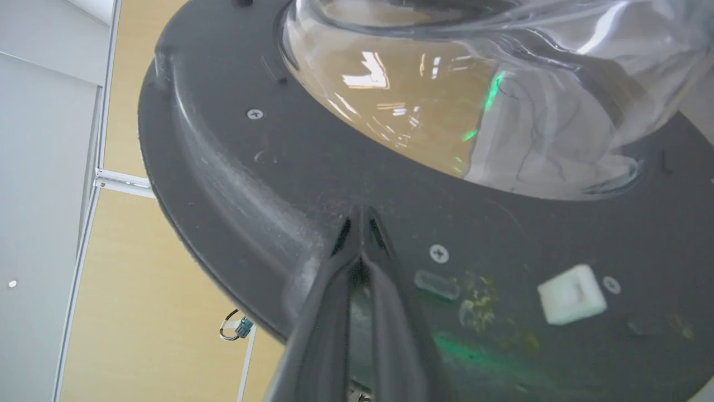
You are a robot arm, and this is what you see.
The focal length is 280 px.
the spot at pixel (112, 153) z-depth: 0.945 m
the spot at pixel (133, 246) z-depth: 0.888 m
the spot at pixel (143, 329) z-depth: 0.869 m
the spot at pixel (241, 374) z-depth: 0.878 m
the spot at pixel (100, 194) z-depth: 0.940 m
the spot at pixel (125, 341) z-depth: 0.861 m
